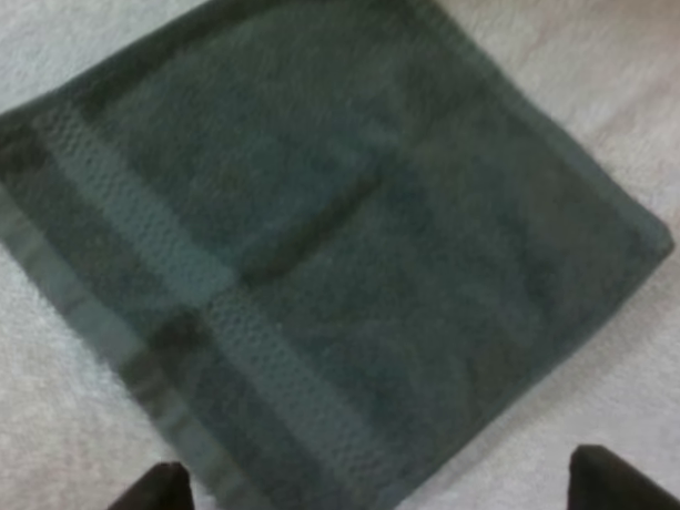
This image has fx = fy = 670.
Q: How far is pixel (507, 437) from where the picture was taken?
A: Depth: 0.343 metres.
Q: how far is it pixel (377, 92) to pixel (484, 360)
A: About 0.162 metres, straight-line.
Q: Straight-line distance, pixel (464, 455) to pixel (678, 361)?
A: It comes to 0.142 metres.
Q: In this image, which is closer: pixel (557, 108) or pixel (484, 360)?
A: The closer one is pixel (484, 360).
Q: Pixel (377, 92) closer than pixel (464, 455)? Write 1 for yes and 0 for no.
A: 0
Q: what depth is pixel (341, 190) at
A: Depth: 0.363 metres.
